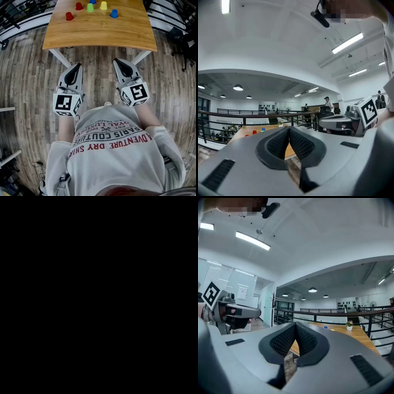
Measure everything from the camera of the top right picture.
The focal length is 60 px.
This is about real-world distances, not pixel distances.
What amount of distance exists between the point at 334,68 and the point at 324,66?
33.92 inches

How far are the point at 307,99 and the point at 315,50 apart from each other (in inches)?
179.28

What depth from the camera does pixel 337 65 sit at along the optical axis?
2826 millimetres

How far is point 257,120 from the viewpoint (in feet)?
15.675

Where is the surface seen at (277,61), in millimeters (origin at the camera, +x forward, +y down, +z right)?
(1631, -1180, -574)

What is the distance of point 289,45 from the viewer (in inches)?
77.52

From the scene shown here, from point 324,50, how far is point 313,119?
3307mm

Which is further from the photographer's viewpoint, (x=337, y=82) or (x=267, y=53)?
(x=337, y=82)

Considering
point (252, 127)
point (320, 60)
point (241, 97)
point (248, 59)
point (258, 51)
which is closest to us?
point (252, 127)

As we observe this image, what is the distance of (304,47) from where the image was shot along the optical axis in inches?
78.94

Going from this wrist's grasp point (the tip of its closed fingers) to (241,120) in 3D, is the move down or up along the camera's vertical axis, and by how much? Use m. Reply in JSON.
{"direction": "down", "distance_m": 2.139}

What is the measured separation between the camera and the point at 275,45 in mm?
1698

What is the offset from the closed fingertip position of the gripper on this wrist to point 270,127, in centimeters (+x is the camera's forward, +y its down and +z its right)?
(85.9, 52.1, -47.2)

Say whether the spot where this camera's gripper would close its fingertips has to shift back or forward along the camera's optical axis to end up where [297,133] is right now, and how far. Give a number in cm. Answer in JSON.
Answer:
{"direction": "back", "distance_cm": 3.4}

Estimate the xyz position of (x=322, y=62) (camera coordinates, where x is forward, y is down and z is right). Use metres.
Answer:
(2.847, -1.980, 1.522)

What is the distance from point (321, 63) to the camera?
2941 millimetres

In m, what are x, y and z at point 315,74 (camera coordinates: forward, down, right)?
(2.662, -1.131, 0.948)

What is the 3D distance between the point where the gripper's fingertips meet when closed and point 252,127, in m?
1.202

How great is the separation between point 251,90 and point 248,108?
1876mm

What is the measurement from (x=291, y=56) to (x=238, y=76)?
12.302 feet

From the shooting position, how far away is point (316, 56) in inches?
98.25

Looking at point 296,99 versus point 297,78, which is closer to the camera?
point 297,78

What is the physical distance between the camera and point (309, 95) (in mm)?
6034

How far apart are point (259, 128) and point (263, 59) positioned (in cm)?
183.8

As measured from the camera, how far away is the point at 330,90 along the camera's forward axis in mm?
3377

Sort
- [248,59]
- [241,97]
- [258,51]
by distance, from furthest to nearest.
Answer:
[241,97] → [258,51] → [248,59]

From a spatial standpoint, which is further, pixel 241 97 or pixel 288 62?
pixel 241 97
